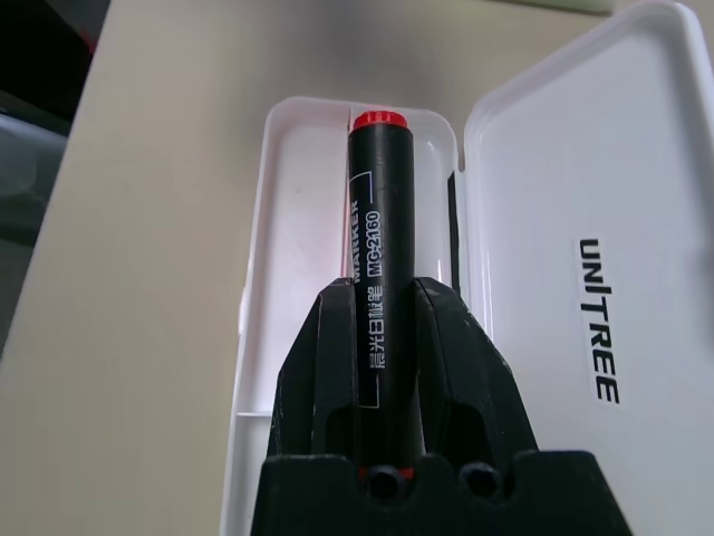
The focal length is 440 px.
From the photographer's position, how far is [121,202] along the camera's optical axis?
18.9cm

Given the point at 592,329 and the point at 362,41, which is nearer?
the point at 592,329

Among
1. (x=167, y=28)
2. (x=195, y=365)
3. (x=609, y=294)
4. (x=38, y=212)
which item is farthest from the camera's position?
(x=38, y=212)

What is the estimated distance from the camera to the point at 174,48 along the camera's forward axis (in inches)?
8.44

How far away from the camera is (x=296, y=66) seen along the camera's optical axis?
8.52 inches

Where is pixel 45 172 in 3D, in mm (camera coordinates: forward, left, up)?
(336, 235, 74)

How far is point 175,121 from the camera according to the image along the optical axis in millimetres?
202

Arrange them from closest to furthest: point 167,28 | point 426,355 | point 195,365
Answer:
point 426,355, point 195,365, point 167,28

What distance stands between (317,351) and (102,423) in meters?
0.12

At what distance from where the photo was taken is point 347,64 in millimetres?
219

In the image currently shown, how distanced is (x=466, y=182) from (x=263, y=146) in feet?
0.30

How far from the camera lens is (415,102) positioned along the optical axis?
215mm

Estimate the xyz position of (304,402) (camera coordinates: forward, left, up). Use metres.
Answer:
(0.084, 0.009, -0.026)

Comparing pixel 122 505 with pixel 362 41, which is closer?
pixel 122 505

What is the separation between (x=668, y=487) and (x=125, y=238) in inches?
7.96

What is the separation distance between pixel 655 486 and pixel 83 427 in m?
0.18

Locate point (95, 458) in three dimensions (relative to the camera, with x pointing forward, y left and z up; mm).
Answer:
(157, 92, -69)

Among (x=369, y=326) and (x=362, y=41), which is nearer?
(x=369, y=326)

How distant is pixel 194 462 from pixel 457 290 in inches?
4.76

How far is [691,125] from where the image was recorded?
0.12 metres

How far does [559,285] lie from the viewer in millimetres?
149

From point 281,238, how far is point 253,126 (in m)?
0.06

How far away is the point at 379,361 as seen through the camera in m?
0.11
